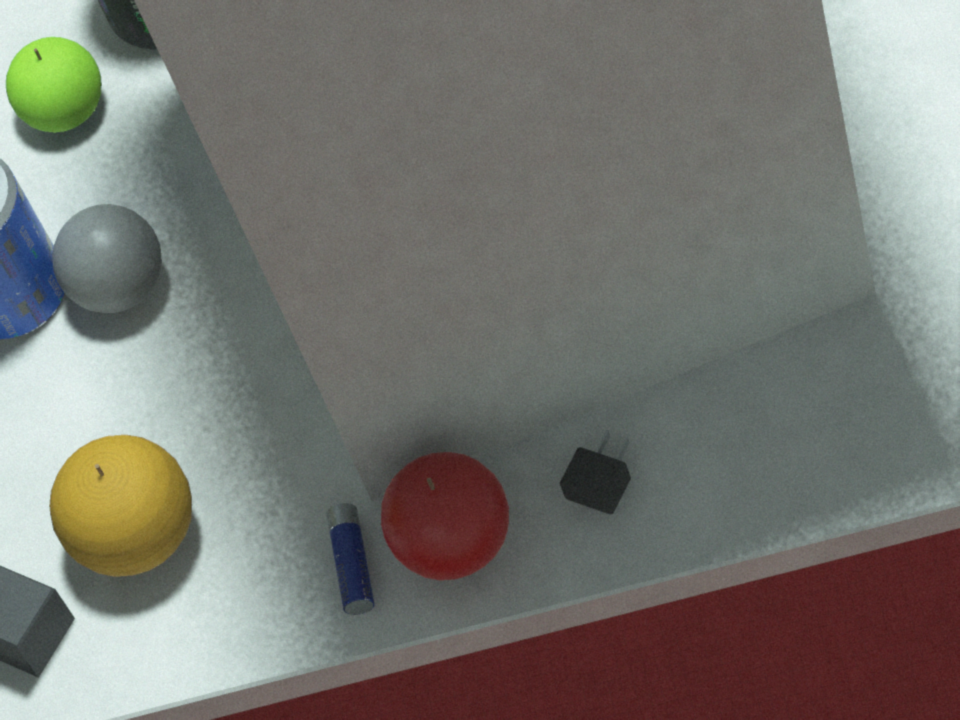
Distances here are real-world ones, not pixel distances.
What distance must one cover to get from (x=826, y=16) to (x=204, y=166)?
0.40 metres

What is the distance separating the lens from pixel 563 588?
1937mm

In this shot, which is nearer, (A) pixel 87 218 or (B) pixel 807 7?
(B) pixel 807 7

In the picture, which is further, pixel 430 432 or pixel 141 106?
pixel 141 106

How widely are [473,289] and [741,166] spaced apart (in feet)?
0.53

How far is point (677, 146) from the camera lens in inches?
71.24

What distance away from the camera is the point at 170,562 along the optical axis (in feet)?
6.55

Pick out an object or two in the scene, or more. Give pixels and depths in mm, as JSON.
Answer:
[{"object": "plug", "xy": [596, 477], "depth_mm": 1945}, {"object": "ball", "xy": [107, 258], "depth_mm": 2042}]

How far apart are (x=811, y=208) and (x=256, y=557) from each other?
385 mm

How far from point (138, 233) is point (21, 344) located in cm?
11.0

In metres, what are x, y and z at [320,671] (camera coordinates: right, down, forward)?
(-0.091, 0.179, 1.945)

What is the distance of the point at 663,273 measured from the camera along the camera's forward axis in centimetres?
190.2

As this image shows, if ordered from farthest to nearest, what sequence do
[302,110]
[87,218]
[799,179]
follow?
[87,218], [799,179], [302,110]

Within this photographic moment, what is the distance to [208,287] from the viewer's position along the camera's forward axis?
2.09 meters

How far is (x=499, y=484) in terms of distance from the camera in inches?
76.00

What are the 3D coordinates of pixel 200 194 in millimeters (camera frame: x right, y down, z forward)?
(-175, -104, 2128)

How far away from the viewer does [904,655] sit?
2.81 metres

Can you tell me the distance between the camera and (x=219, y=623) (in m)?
1.97
